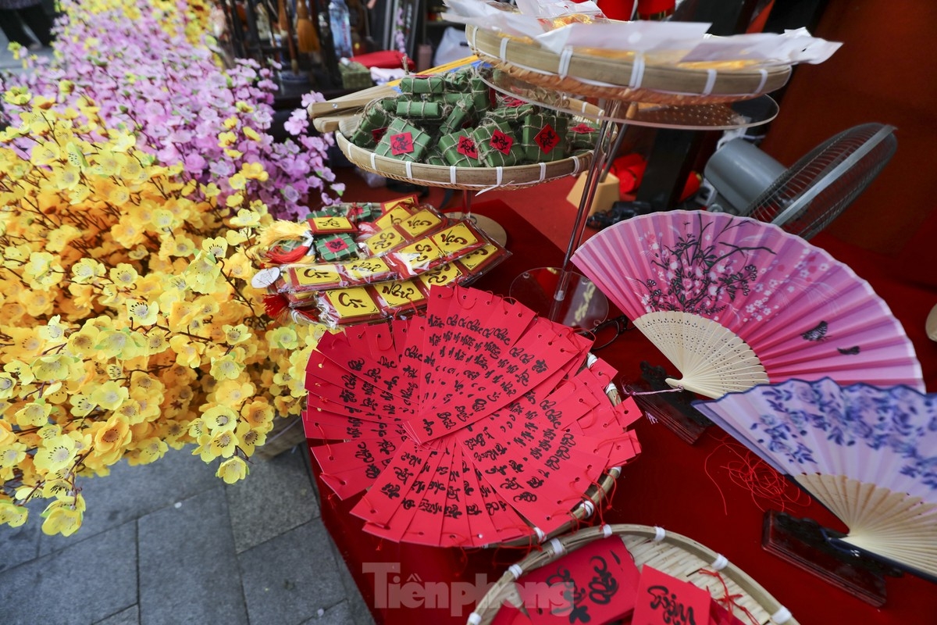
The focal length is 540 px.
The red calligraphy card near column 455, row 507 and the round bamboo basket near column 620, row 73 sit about 47.5 cm from each other.
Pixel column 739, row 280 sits 62.3 cm from the camera.
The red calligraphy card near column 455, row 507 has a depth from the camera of 59.4 cm.
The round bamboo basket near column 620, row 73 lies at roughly 51.9 cm from the camera.
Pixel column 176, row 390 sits 76.1 cm from the camera.
